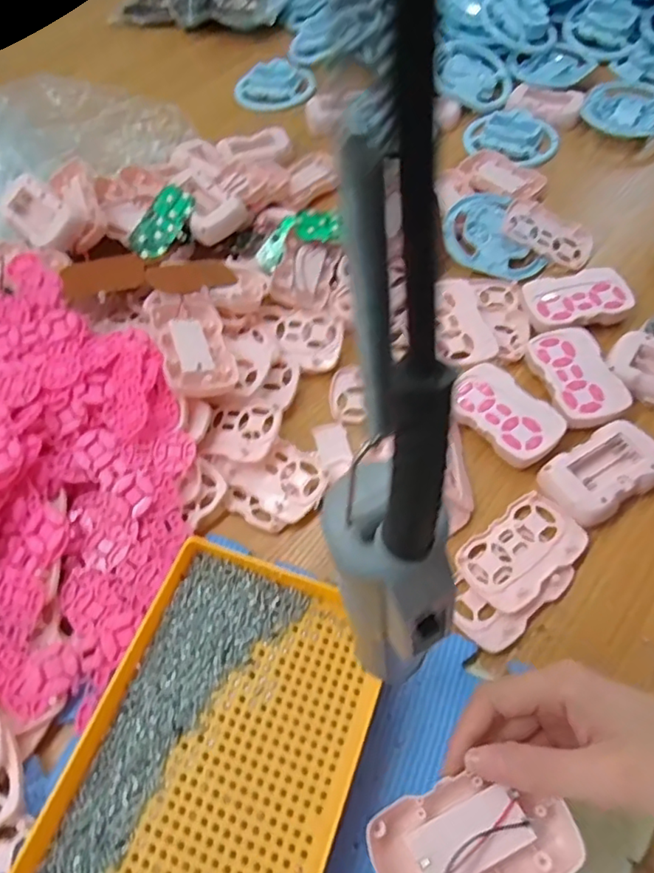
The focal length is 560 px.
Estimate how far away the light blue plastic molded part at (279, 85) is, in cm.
72.9
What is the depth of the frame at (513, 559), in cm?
39.0
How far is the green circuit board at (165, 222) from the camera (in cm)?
54.0
